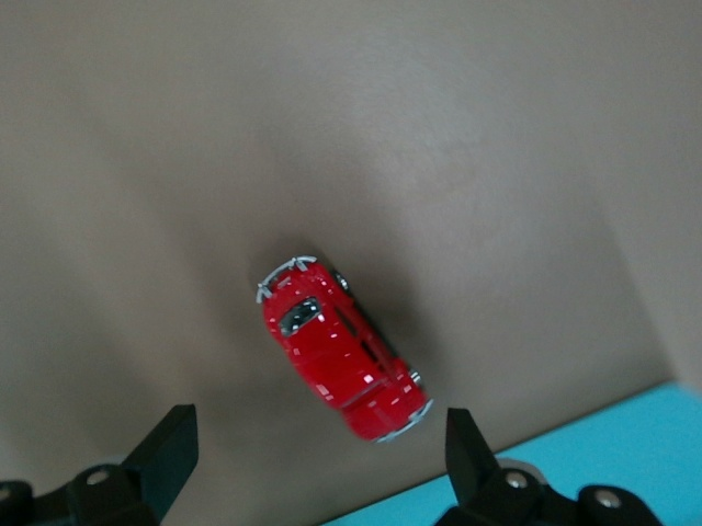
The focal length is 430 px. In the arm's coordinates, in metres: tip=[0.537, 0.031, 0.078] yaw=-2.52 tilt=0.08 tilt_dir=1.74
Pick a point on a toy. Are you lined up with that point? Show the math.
Toy: pixel (339, 350)
Where the gripper would land: (334, 366)
Error right in the image ≈ 0.003 m
Error up in the image ≈ 0.009 m
Image right, in the arm's axes = (cos(yaw), sin(yaw)) = (cos(-2.52), sin(-2.52)) = (-0.813, -0.582)
Image up, in the arm's axes = (-sin(yaw), cos(yaw)) = (0.582, -0.813)
Move = error right × image right + error up × image up = 0.003 × (-0.813, -0.582) + 0.009 × (0.582, -0.813) = (0.003, -0.009) m
Goal = tip + move = (0.537, 0.031) + (0.003, -0.009) = (0.540, 0.022) m
Length of the move = √(0.003² + (-0.009)²) = 0.009 m
Lined up (within 0.02 m)? 0.009 < 0.02, so yes
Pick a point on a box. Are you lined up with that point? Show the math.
Box: pixel (636, 438)
Where the gripper would land: (334, 366)
Error right in the image ≈ 0.174 m
Error up in the image ≈ -0.059 m
Image right, in the arm's axes = (cos(yaw), sin(yaw)) = (cos(-2.52), sin(-2.52)) = (-0.813, -0.582)
Image up, in the arm's axes = (-sin(yaw), cos(yaw)) = (0.582, -0.813)
Move = error right × image right + error up × image up = 0.174 × (-0.813, -0.582) + (-0.059) × (0.582, -0.813) = (-0.176, -0.053) m
Goal = tip + move = (0.537, 0.031) + (-0.176, -0.053) = (0.361, -0.022) m
Length of the move = √((-0.176)² + (-0.053)²) = 0.184 m
Lined up (within 0.02 m)? 0.184 ≥ 0.02, so no
